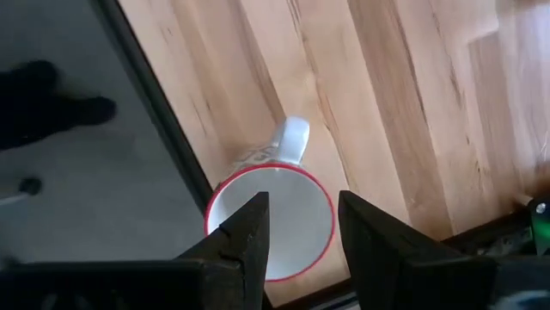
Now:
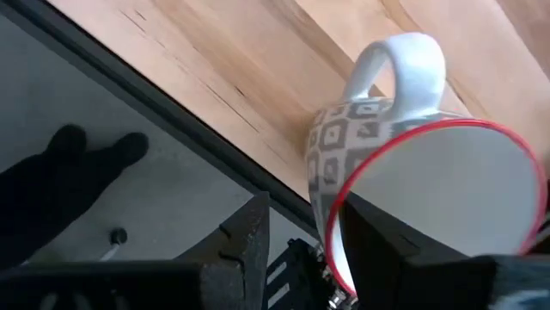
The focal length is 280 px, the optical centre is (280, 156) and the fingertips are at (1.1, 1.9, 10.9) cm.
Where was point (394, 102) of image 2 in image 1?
[277, 150]
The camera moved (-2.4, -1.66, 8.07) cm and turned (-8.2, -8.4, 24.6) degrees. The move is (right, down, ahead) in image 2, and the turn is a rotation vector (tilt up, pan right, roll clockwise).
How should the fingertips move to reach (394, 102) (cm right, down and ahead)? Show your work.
In image 1: (277, 150)
Lens distortion: small
With the camera's turn undone = (277, 150) rotated by (8.2, 8.4, -24.6) degrees = (306, 103)
Parallax in x = 306 - 394 = -88 px
Pixels from centre = 306 - 280 = 26 px
Depth = (focal length * move right - pixels from centre * move ahead) / parallax = (280 * (-2.4) - 26 * 8.07) / (-88) = (-672 - 209.82) / (-88) = -881.82 / (-88) = 10.0 cm
Right of the camera = (x - centre x) * depth / focal length = (394 - 280) * 10.0 / 280 = 4.1 cm
Down from the camera = (y - centre y) * depth / focal length = (102 - 156) * 10.0 / 280 = -1.9 cm
Offset = (right, down, depth) - fingertips = (4.1, -1.9, 10.0) - (1.1, 1.9, 10.9) = (3.0, -3.8, -0.9) cm
Between the fingers? no
